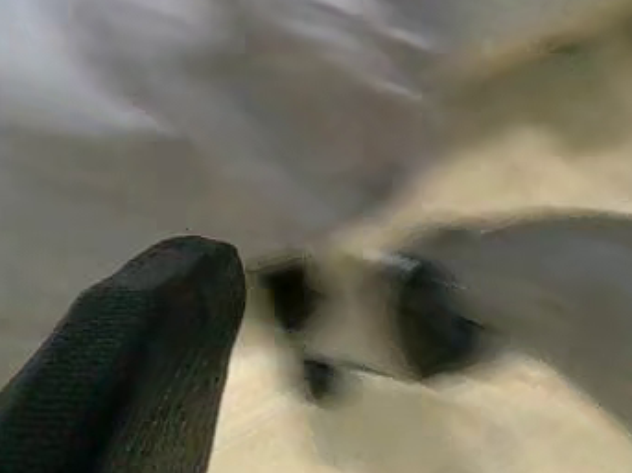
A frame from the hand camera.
the depth at point (588, 151)? Use inches. Reply in plain English.
=> Approximately 35.7 in.
What depth would a depth sensor at the camera report for point (312, 30)? Use inches. Reply in plain English.
=> 13.6 in or so.
Point (588, 151) from point (312, 30), distance? Use inches. Reply in plain English.
=> Around 26.0 in, point to point.
Between point (362, 321) and point (39, 70), how far is it? Use inches. Reply in plain English.
=> About 10.8 in, straight-line.
Give the depth of point (362, 321) relative to the camera. Use inches. Reply in plain English.
=> Somewhere near 20.1 in.
is the camera less than 17 in away from point (39, 70)
=> yes
What is the depth value of point (229, 284)? Use inches. Reply in plain English.
=> Point (229, 284) sits about 4.0 in away.
distance camera point (312, 126)
Use inches. Reply in plain English.
=> 15.9 in from the camera.
